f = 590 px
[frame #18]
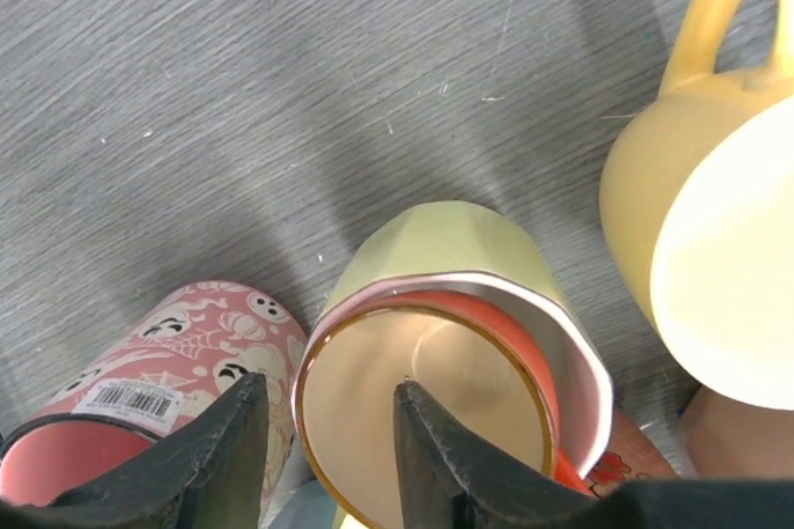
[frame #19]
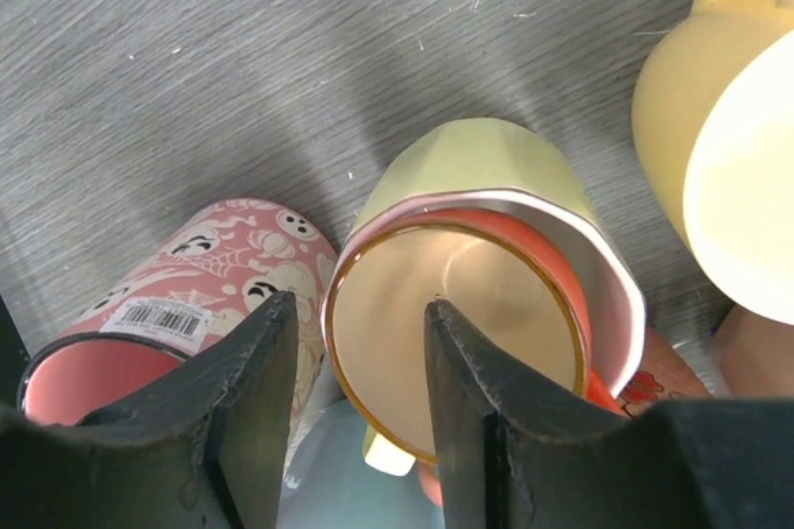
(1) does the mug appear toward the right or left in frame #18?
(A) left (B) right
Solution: (B) right
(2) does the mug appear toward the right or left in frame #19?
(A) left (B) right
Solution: (B) right
